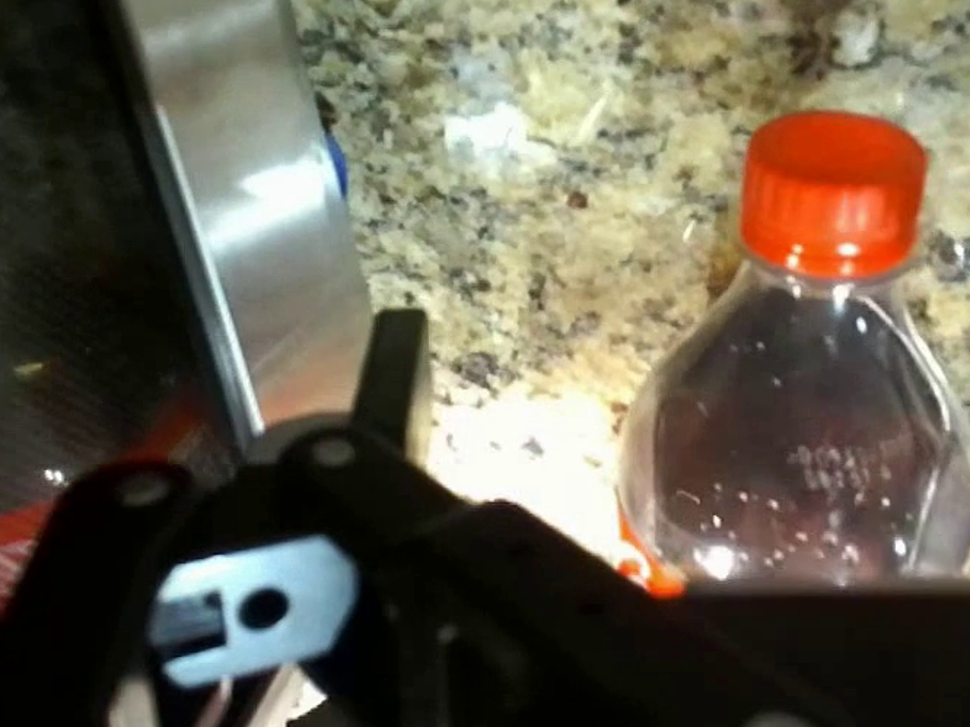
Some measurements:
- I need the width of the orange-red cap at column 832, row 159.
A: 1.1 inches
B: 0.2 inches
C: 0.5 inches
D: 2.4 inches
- A
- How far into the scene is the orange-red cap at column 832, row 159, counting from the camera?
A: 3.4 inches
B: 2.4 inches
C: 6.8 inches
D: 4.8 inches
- C
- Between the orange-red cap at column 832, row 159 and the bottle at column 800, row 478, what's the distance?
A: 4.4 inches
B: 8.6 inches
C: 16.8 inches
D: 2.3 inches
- D
